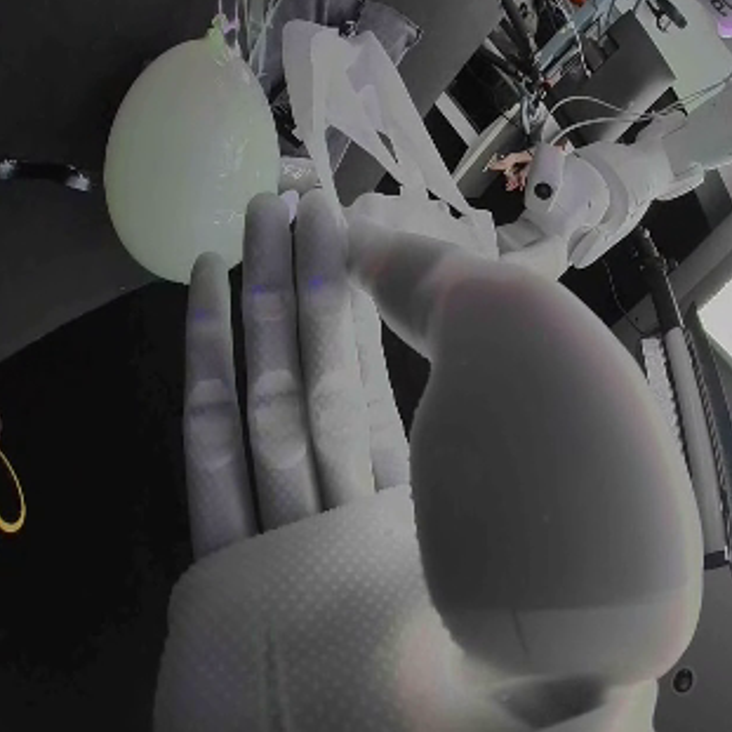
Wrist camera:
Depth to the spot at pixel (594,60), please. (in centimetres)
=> approximately 85.1 cm
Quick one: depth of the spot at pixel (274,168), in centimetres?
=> approximately 26.5 cm
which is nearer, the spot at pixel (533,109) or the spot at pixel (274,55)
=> the spot at pixel (274,55)
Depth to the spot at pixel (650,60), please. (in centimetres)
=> approximately 70.1 cm
